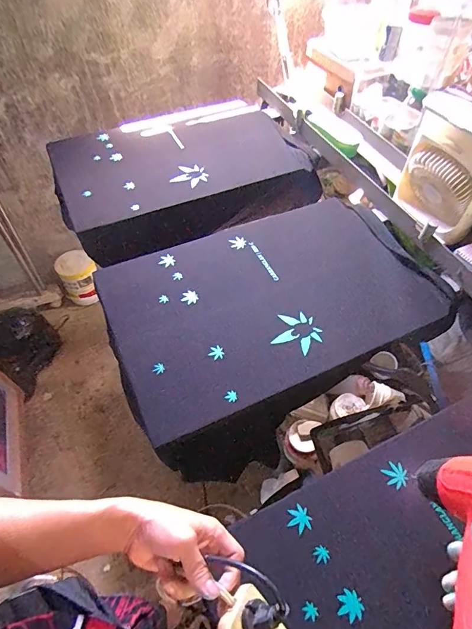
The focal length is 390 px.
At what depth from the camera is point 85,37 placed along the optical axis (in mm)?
1502

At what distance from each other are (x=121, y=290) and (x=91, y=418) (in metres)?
0.998

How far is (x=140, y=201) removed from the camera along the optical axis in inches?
39.11

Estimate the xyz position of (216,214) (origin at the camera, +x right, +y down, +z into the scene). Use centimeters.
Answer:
(-5.2, -27.0, 105.4)

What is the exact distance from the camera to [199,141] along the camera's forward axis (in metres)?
1.171

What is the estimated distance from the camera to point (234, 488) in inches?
46.50

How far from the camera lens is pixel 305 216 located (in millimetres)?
953

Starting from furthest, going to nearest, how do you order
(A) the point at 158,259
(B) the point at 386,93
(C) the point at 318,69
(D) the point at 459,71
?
(C) the point at 318,69 → (B) the point at 386,93 → (D) the point at 459,71 → (A) the point at 158,259

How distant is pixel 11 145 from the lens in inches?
59.05

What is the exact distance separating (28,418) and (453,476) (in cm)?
166.5

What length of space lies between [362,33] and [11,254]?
5.270ft

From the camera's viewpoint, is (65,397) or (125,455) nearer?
(125,455)

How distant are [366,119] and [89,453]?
1.517 m

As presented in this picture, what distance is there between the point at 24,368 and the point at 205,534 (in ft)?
5.463

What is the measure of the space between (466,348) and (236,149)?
2.926ft

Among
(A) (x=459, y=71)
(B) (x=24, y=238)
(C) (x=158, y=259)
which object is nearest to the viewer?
(C) (x=158, y=259)

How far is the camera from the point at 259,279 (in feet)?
2.688

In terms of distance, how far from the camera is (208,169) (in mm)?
1088

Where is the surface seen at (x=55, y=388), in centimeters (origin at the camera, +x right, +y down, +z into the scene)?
(-78.3, 32.3, 171.1)

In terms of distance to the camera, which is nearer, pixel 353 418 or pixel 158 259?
pixel 158 259

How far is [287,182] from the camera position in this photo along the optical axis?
43.70 inches

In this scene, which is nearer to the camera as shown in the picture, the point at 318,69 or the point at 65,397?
the point at 318,69

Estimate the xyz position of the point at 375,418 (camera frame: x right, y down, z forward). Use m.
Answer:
(0.403, 0.300, 1.100)
